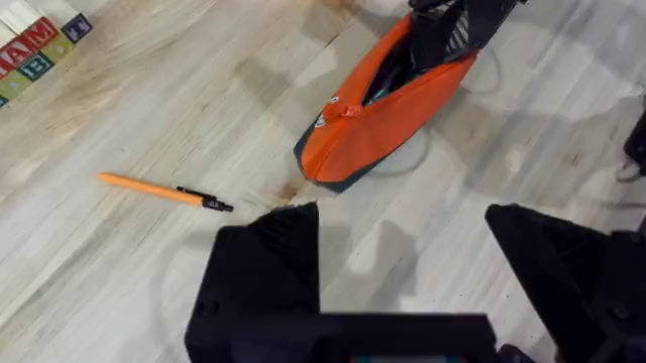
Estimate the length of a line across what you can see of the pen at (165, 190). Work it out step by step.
Physical size ≈ 14.6 cm
Opposite edges: (97, 174), (232, 206)
Size in pixels = √((232 - 97)² + (206 - 174)²) = 139 px
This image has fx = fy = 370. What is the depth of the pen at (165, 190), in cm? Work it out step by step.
Distance from the camera = focal length × physical size / size in pixels = 370 × 14.6 / 139 = 38.9 cm
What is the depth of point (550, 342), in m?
0.421
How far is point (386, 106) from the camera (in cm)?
34.3
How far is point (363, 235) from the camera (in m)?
0.416
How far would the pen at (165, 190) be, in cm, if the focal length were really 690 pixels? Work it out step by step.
Distance from the camera = focal length × physical size / size in pixels = 690 × 14.6 / 139 = 72.5 cm
